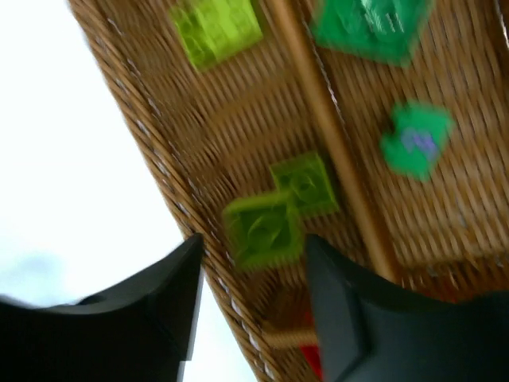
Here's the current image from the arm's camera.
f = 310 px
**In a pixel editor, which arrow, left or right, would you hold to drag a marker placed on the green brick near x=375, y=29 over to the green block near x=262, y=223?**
left

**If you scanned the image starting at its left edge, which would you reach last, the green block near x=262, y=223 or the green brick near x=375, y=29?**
the green brick

